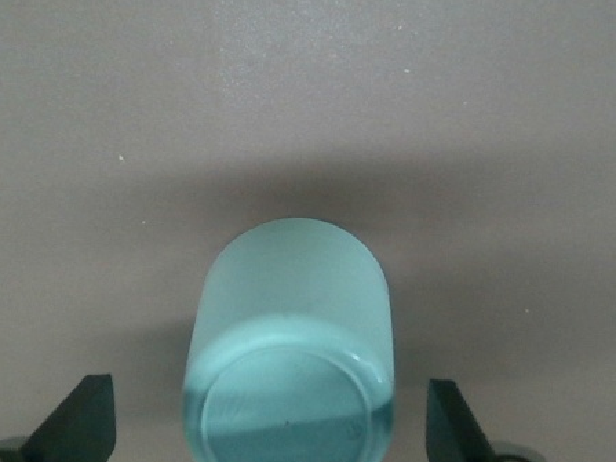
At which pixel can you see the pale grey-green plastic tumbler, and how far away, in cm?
(287, 368), 13.7 cm

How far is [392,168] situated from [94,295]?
13.1 centimetres

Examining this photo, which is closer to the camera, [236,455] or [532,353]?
[236,455]

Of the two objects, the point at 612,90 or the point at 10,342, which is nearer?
the point at 612,90

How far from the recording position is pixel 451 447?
12.5 cm

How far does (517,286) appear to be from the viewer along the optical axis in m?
0.214

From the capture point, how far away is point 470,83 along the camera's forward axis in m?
0.196

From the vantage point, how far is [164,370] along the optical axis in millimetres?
227

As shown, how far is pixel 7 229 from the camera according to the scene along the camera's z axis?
21.5 cm

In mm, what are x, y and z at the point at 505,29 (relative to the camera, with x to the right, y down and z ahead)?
(73, -74, 191)

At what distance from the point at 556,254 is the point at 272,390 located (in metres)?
0.132

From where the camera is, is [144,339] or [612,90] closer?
[612,90]

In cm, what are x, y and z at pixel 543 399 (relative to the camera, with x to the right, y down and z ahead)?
(9.8, 7.0, 22.4)

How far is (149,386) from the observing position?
229 millimetres

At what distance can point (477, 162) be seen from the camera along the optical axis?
0.666 ft

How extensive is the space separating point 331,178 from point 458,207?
0.166ft

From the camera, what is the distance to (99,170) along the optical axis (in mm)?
208

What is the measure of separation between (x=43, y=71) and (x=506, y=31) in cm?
17.5
